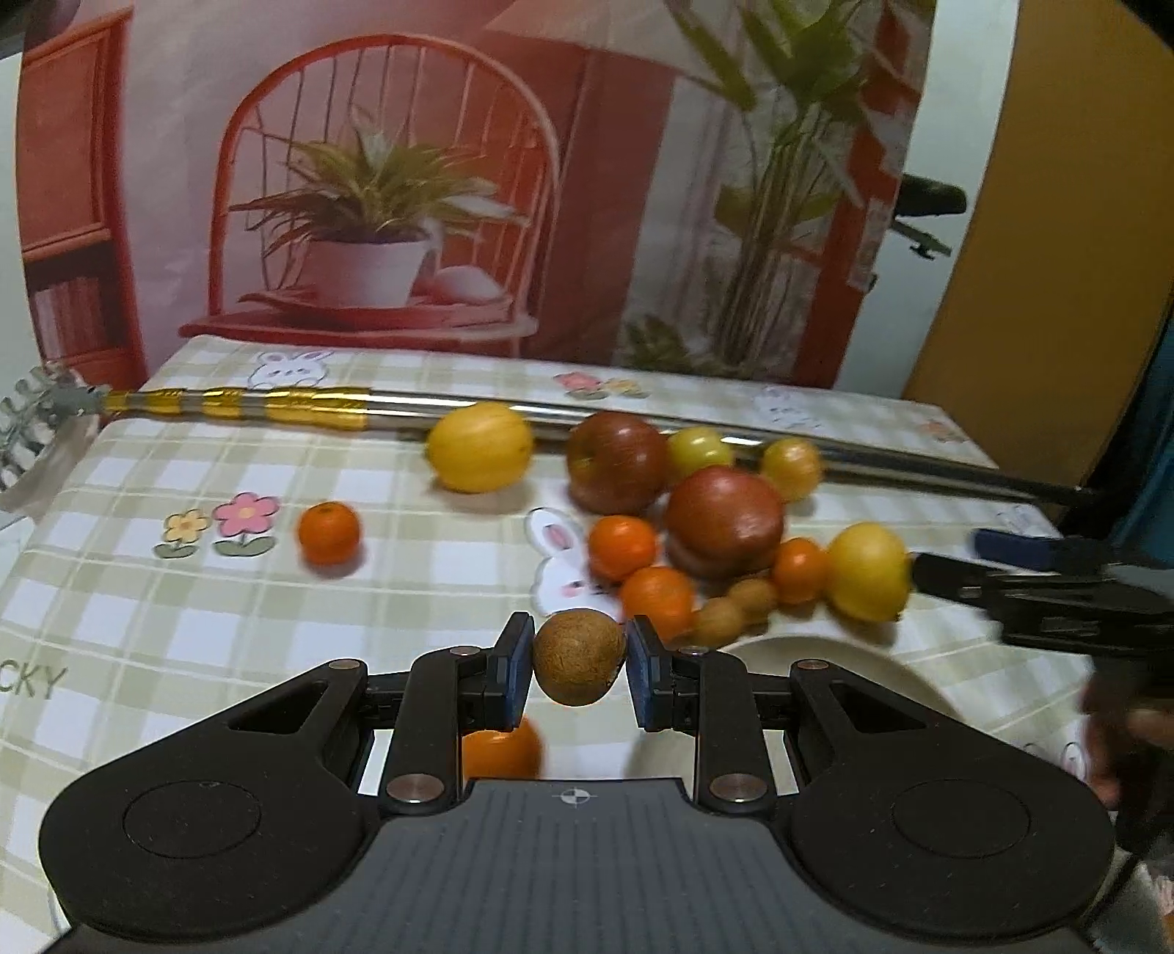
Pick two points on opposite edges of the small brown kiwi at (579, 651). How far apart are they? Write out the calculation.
Actual size ~ 2.6 cm
Endpoints: (579, 609), (579, 706)
Apparent size = 706 - 609 = 97 px
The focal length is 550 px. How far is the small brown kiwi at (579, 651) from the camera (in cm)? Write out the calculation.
Depth = focal length * actual size / apparent size = 550 * 2.6 / 97 = 14.7 cm
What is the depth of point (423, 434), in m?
0.372
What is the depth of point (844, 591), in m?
0.286
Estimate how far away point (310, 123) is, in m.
0.443
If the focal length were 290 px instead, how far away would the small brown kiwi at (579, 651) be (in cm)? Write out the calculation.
Depth = focal length * actual size / apparent size = 290 * 2.6 / 97 = 7.8 cm
